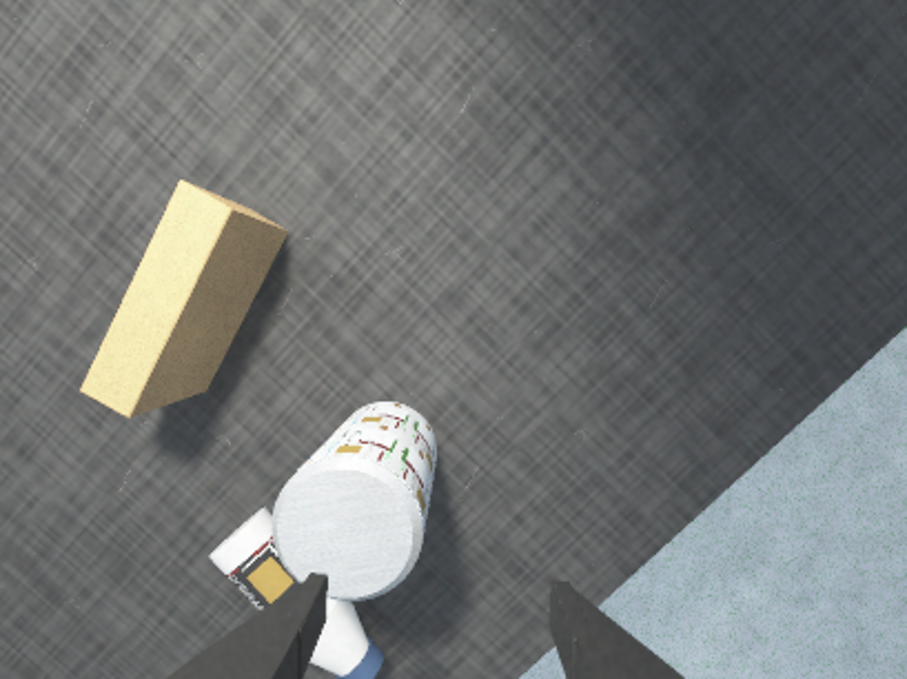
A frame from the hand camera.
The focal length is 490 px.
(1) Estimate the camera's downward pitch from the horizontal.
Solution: 85 deg
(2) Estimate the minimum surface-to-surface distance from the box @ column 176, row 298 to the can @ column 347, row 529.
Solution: 3.6 inches
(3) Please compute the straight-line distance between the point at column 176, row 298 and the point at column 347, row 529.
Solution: 5.5 inches
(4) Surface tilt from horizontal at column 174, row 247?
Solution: 0 deg
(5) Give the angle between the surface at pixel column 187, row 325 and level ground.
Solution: 89 deg
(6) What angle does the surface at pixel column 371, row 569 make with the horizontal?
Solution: 0 deg
